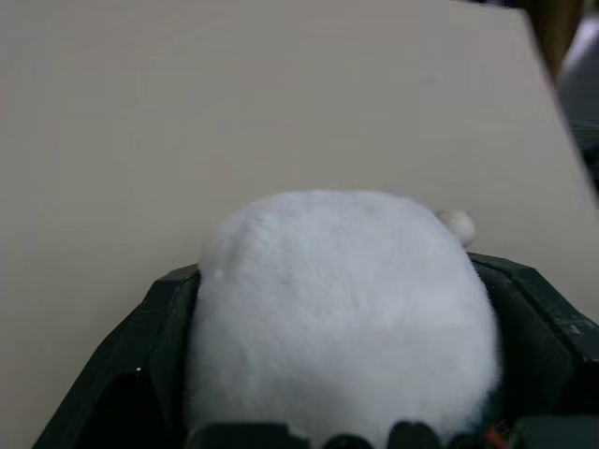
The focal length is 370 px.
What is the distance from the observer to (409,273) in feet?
0.231

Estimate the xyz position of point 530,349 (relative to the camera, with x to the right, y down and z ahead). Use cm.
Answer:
(4.4, 2.3, 6.8)

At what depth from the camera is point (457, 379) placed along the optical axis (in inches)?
2.50

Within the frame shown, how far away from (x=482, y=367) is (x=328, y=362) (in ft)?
0.096

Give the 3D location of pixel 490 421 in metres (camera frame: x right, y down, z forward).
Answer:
(0.034, 0.035, 0.065)

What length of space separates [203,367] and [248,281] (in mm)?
18

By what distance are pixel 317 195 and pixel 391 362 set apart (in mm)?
40

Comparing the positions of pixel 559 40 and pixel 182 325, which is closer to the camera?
pixel 182 325

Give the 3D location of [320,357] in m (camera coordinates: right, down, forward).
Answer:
(0.004, 0.022, 0.062)

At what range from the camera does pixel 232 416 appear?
63 mm

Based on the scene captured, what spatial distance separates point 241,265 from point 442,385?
4.2 cm

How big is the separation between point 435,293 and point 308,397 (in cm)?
3.0

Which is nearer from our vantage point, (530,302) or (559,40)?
(530,302)

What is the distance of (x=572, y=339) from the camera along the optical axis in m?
0.061

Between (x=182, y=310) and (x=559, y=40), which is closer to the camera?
(x=182, y=310)

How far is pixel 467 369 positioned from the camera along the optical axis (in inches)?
2.56

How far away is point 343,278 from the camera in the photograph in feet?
0.222

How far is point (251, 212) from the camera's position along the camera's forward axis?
80 mm

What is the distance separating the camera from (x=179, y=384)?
69 mm

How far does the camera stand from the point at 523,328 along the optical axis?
0.070m
